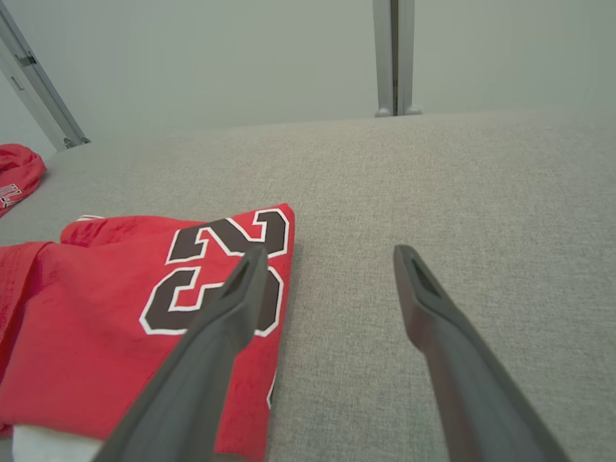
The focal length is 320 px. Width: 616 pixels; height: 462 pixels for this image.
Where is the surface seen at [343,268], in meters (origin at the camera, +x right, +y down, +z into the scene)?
(0.025, 0.026, 0.223)

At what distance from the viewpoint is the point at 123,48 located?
0.833 m

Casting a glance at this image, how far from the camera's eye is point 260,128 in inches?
18.20

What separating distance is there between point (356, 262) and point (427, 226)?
6.2cm

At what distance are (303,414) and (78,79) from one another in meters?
1.147

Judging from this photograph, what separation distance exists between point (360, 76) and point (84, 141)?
94.8 centimetres

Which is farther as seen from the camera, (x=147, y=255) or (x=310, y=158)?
(x=310, y=158)

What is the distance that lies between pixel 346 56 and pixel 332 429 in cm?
75.0

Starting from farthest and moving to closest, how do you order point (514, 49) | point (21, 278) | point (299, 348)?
point (514, 49) > point (21, 278) > point (299, 348)

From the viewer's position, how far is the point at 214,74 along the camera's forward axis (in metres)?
0.819

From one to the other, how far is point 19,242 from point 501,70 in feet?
2.800

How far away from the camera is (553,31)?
573 mm

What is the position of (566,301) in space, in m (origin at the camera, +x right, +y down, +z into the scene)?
(0.149, 0.041, 0.175)

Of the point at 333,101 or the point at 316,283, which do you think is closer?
the point at 316,283

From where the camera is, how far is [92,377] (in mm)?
172

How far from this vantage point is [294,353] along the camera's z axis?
7.39 inches

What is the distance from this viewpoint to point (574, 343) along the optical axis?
6.26 inches

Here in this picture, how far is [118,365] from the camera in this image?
0.575ft

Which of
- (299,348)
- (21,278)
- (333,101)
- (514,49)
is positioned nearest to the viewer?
(299,348)

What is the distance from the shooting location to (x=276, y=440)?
0.162m

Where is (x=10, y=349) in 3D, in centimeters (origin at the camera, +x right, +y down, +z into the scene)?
(-18.9, 7.5, 20.0)

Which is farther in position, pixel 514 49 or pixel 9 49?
pixel 9 49

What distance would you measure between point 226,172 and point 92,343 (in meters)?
0.219
